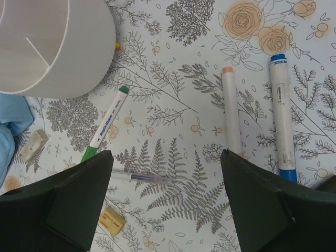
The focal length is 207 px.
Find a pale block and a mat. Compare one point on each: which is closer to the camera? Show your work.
Pale block: pixel (32, 145), depth ~ 31.2 cm
Mat: pixel (167, 157), depth ~ 25.3 cm
Comparison: 25.3 < 31.2
Closer: mat
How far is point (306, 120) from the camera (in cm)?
20.3
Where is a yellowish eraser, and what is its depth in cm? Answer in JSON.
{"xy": [113, 220], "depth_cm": 26.8}
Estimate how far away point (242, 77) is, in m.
0.221
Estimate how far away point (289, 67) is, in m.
0.206
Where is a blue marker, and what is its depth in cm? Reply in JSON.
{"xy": [282, 118], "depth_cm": 19.8}
